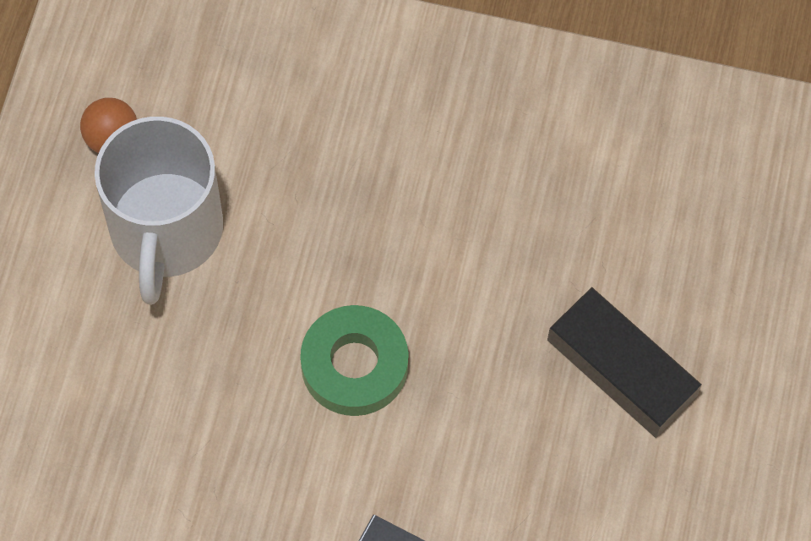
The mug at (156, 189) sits 1.58 m from the camera.
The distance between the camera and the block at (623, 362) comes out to 1.51 m.
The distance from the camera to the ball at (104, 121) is 1.56 m.
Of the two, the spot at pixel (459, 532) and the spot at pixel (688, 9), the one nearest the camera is the spot at pixel (459, 532).
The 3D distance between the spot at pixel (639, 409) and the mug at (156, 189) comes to 0.37 m.
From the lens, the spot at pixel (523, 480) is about 1.51 m away.
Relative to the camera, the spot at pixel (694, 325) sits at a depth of 1.55 m.
